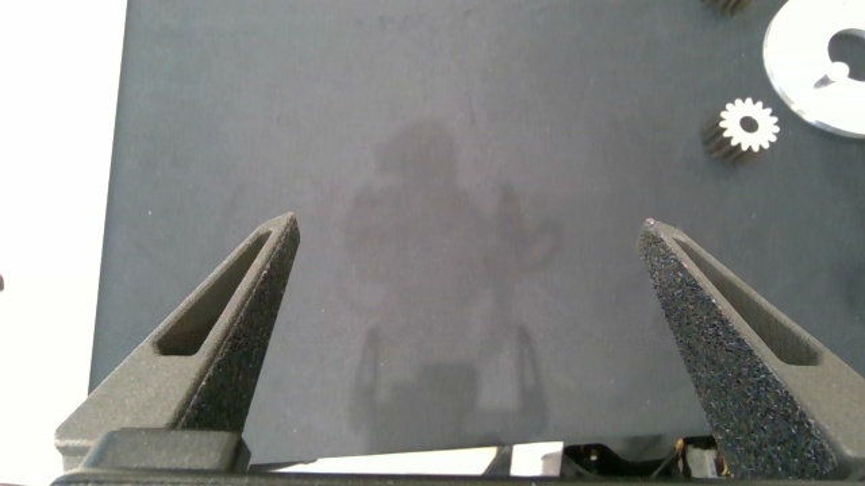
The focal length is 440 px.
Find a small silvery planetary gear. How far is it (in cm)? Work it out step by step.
Location: (744, 134)
Edge pixels: (721, 112), (758, 149)
Size in the image = sqrt((758 - 721)**2 + (149 - 112)**2) = 52 px
Physical size ~ 3.8 cm
Distance = focal length * physical size / size in the image = 440 * 3.8 / 52 = 32.2 cm
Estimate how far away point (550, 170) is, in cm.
34.2
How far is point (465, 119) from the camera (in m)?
0.353
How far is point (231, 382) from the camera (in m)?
0.082
